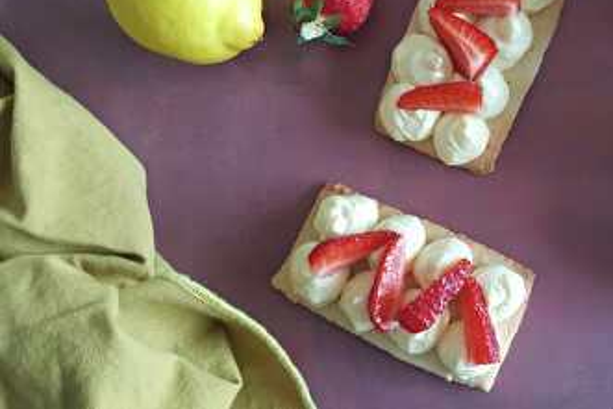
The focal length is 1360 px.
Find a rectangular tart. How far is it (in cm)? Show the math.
Pixel: (382, 337)
Edge pixels: (289, 252), (517, 330)
Size in the image = √((517 - 289)² + (330 - 252)²) = 241 px
Real size ≈ 9.5 cm
Distance = focal length · real size / size in the image = 1360 · 9.5 / 241 = 53.6 cm
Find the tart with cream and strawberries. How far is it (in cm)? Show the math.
Pixel: (408, 285)
Edge pixels: (299, 235), (513, 335)
Size in the image = √((513 - 299)² + (335 - 235)²) = 236 px
Real size ≈ 9.2 cm
Distance = focal length · real size / size in the image = 1360 · 9.2 / 236 = 53.0 cm
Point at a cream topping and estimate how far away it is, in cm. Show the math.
Pixel: (345, 215)
Edge pixels: (313, 223), (378, 208)
Size in the image = √((378 - 313)² + (223 - 208)²) = 67 px
Real size ≈ 2.6 cm
Distance = focal length · real size / size in the image = 1360 · 2.6 / 67 = 52.8 cm
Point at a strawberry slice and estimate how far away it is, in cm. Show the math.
Pixel: (387, 285)
Edge pixels: (380, 330), (397, 239)
Size in the image = √((397 - 380)² + (330 - 239)²) = 93 px
Real size ≈ 3.5 cm
Distance = focal length · real size / size in the image = 1360 · 3.5 / 93 = 51.2 cm
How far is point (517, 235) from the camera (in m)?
0.546
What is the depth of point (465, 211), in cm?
54.8
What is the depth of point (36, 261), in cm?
50.0
